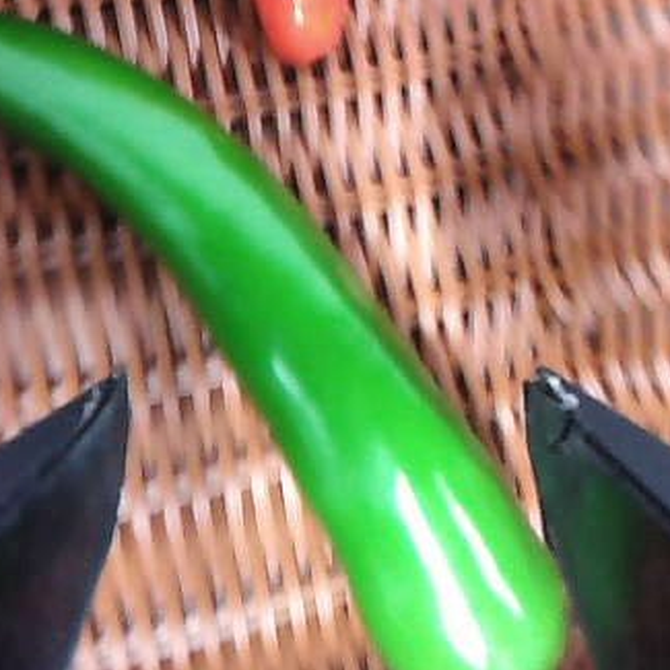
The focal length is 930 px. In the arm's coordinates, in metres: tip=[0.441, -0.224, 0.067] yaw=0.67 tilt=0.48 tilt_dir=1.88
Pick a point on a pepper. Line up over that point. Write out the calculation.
Pepper: at (256, 316)
Where the gripper would land: (321, 397)
Error right in the image: about -0.009 m
Error up in the image: about 0.012 m
Image right, in the arm's axes = (cos(yaw), sin(yaw)) = (cos(0.67), sin(0.67)) = (0.784, 0.621)
Image up, in the arm's axes = (-sin(yaw), cos(yaw)) = (-0.621, 0.784)
Move = error right * image right + error up * image up = -0.009 * (0.784, 0.621) + 0.012 * (-0.621, 0.784) = (-0.015, 0.004) m
Target = tip + move = (0.441, -0.224) + (-0.015, 0.004) = (0.426, -0.220) m
Distance to move = sqrt((-0.015)^2 + 0.004^2) = 0.016 m
Lined up to begin with (within 0.02 m)? 0.016 < 0.02, so yes
